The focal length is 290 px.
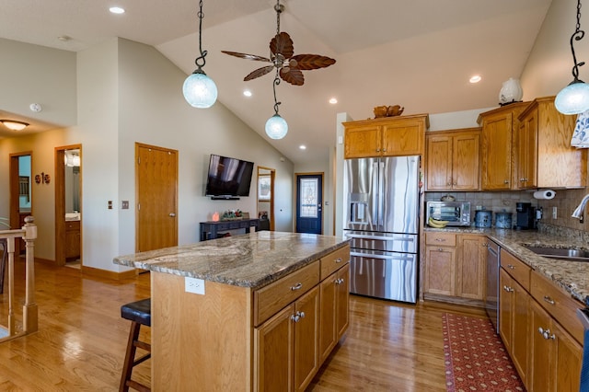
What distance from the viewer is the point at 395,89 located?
489cm

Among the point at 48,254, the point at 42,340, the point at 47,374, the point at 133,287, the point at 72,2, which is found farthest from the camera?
the point at 48,254

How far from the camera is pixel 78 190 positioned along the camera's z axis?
629cm

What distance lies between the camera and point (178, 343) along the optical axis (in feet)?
4.82

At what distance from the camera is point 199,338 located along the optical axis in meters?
1.40

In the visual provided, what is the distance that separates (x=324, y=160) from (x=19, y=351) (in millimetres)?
7476

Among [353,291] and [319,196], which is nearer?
[353,291]

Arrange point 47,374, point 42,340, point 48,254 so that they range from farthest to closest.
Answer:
point 48,254, point 42,340, point 47,374

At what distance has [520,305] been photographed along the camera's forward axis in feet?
6.27

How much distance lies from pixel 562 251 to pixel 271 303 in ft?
7.45

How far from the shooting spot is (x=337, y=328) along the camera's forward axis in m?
2.27

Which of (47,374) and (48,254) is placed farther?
(48,254)

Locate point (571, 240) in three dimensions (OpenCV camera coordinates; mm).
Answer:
(2339, 376, 2445)

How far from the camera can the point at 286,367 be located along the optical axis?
1.52 m

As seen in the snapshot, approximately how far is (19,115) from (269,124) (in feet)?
13.7

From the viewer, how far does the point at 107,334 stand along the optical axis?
8.64 ft

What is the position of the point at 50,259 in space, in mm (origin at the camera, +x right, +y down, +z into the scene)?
(-4426, 1142, 5254)

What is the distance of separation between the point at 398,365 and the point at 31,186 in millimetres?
6847

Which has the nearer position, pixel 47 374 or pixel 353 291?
pixel 47 374

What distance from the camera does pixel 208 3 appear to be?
3547 mm

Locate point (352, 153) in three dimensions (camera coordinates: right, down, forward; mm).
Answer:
(758, -564, 3824)

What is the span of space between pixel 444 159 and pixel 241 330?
3.42 m

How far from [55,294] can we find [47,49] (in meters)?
3.69
